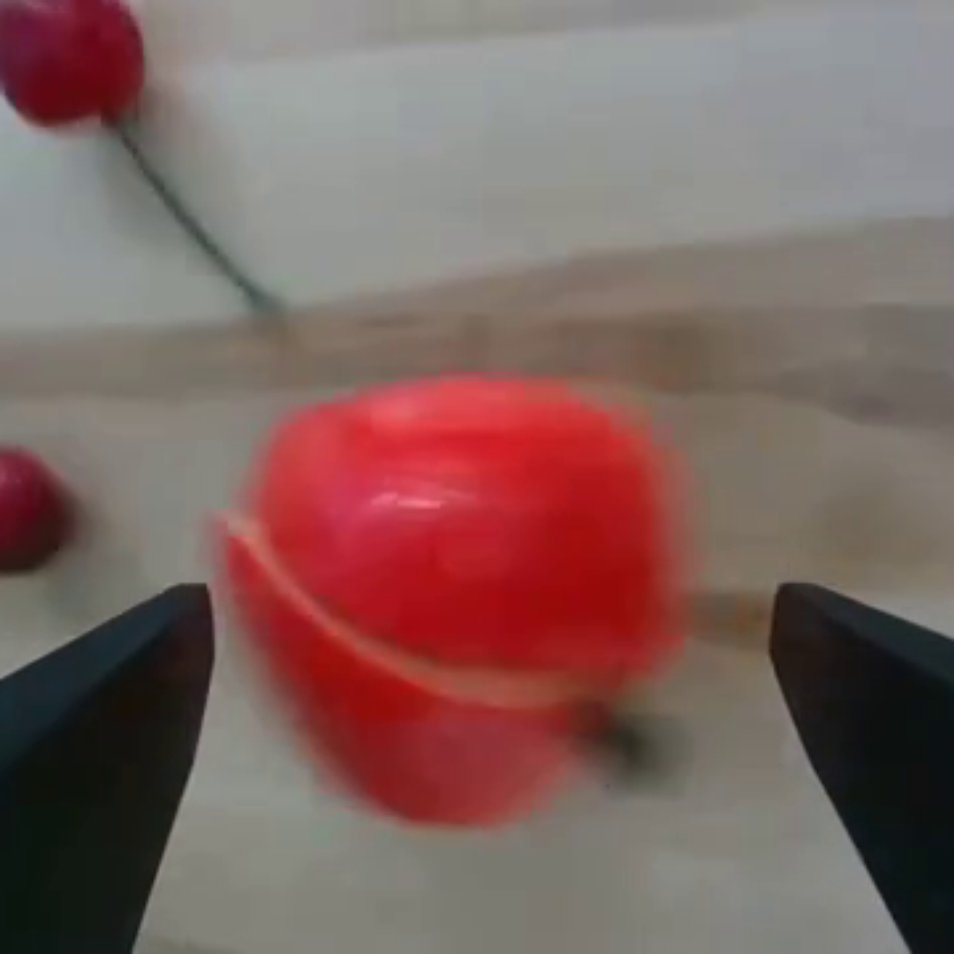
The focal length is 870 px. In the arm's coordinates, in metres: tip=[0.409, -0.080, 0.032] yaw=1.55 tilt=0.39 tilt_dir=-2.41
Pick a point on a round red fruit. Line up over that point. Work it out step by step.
Round red fruit: at (454, 597)
Going straight down, the gripper lands at: (520, 618)
Offset right in the picture ≈ -0.006 m
Offset up in the picture ≈ 0.005 m
Picture right, in the arm's axes = (cos(yaw), sin(yaw)) = (cos(1.55), sin(1.55)) = (0.021, 1.000)
Picture up, in the arm's axes = (-sin(yaw), cos(yaw)) = (-1.000, 0.021)
Move = offset right × picture right + offset up × picture up = -0.006 × (0.021, 1.000) + 0.005 × (-1.000, 0.021) = (-0.005, -0.006) m
Target = tip + move = (0.409, -0.080) + (-0.005, -0.006) = (0.404, -0.086) m
Distance to move = √((-0.005)² + (-0.006)²) = 0.008 m
Already lined up (within 0.02 m)? 0.008 < 0.02, so yes
